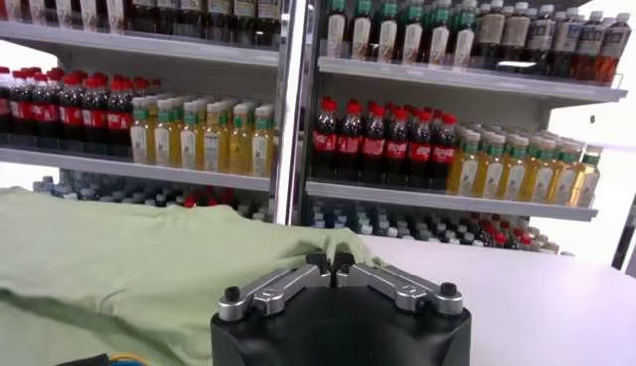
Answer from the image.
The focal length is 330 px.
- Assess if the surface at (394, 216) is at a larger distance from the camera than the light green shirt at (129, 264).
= Yes
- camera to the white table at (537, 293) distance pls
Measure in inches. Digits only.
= 13.9
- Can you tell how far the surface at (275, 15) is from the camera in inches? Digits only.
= 36.8
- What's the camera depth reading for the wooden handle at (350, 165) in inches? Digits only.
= No wooden handle visible
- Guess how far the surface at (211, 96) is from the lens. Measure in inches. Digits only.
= 45.8
